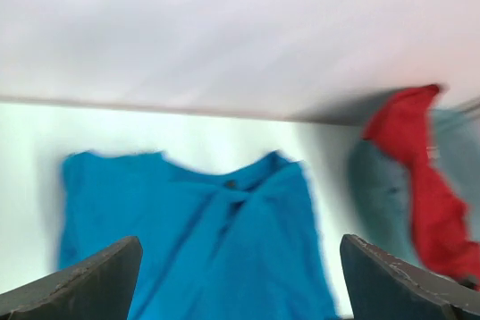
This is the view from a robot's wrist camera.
<question>Along the approach vector, what's the offset from the TCP to the blue t-shirt @ <213, 281>?</question>
<answer>Approximately 7.4 centimeters</answer>
<question>How far does the blue t-shirt @ <213, 281> sit to either side of the jaws?</question>
<answer>Left by 2.6 centimeters</answer>
